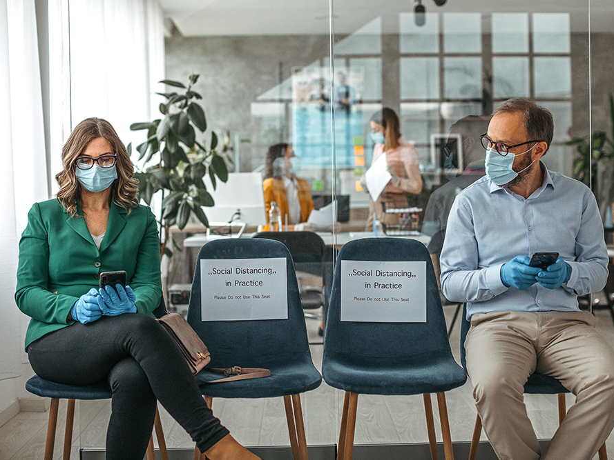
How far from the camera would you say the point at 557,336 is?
6.57ft

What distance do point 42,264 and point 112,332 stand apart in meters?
0.40

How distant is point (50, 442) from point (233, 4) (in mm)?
2296

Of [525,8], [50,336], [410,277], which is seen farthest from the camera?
[525,8]

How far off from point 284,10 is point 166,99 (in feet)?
2.63

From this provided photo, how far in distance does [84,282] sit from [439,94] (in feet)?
6.62

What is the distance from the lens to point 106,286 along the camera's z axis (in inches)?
74.1

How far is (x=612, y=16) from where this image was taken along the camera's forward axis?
278 cm

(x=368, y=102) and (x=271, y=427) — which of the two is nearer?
(x=271, y=427)

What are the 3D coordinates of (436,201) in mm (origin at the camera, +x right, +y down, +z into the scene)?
(652, -143, 2924)

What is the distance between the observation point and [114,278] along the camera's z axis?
1.89 metres

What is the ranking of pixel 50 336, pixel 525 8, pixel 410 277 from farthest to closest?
pixel 525 8 > pixel 410 277 > pixel 50 336

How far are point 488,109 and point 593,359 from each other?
5.12ft

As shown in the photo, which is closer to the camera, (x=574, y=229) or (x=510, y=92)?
(x=574, y=229)

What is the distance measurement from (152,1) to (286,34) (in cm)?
71

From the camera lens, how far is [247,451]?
182 cm

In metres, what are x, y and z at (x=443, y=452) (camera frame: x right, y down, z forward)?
(0.58, 0.95, 2.46)

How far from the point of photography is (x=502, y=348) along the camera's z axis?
1945 millimetres

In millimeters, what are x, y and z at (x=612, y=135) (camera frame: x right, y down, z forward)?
(1499, -465, 2822)

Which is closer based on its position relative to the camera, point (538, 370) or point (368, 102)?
point (538, 370)

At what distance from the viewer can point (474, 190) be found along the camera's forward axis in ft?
7.16

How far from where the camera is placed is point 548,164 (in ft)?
9.28

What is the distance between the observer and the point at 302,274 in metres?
2.87
